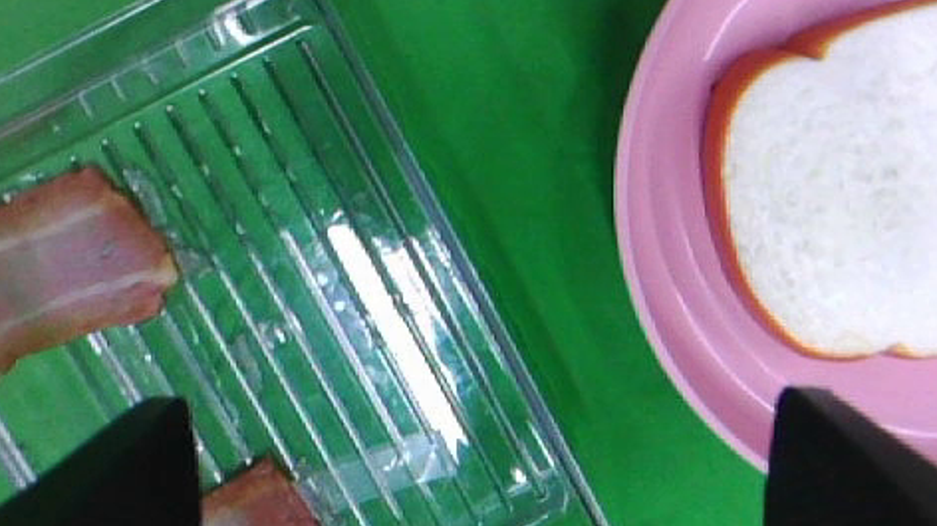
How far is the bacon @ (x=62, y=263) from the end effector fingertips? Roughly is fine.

0.22 m.

